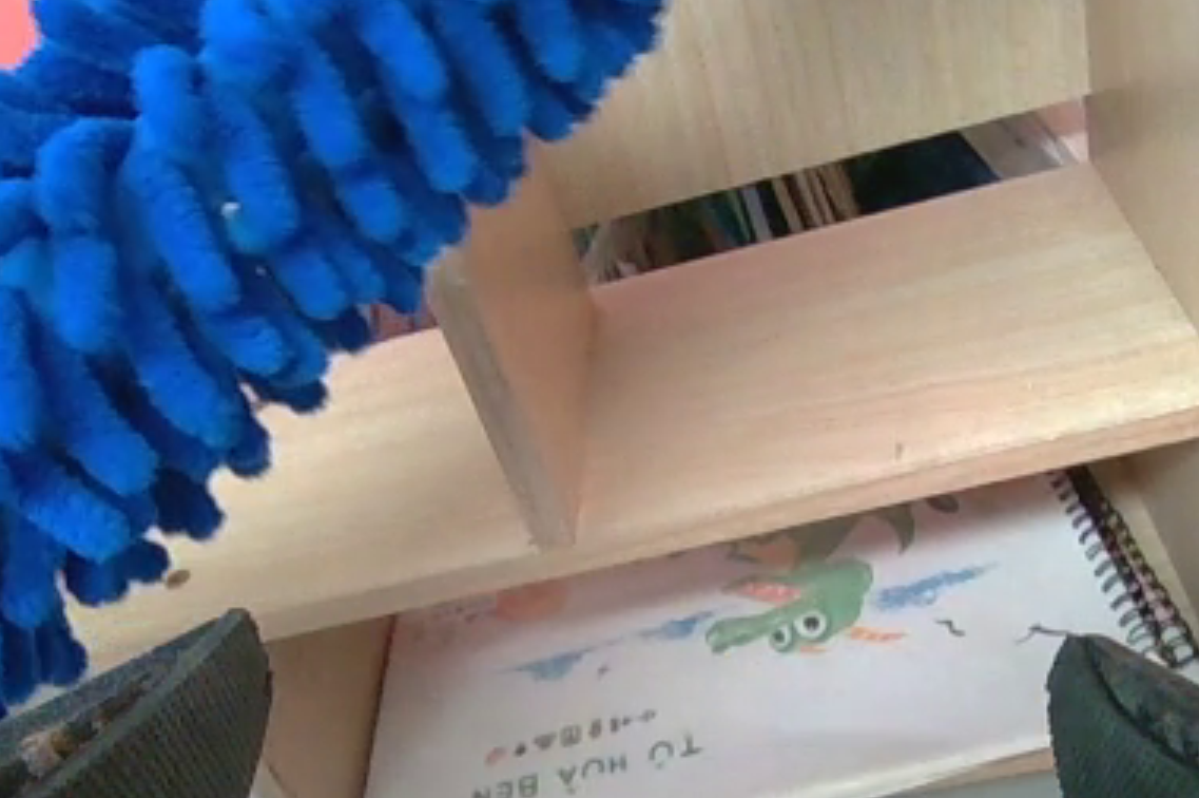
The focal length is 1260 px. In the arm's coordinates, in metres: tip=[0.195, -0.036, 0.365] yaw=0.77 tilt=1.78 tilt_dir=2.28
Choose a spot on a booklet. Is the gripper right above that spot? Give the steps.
Booklet: at (735, 685)
Where the gripper would land: below the picture
Offset right in the picture ≈ -0.039 m
Offset up in the picture ≈ 0.207 m
Picture right, in the arm's axes = (cos(yaw), sin(yaw)) = (cos(0.77), sin(0.77)) = (0.718, 0.696)
Picture up, in the arm's axes = (-sin(yaw), cos(yaw)) = (-0.696, 0.718)
Move = offset right × picture right + offset up × picture up = -0.039 × (0.718, 0.696) + 0.207 × (-0.696, 0.718) = (-0.172, 0.121) m
Goal = tip + move = (0.195, -0.036) + (-0.172, 0.121) = (0.023, 0.085) m
Distance to move = √((-0.172)² + 0.121²) = 0.210 m
Lined up (within 0.02 m)? 0.210 ≥ 0.02, so no
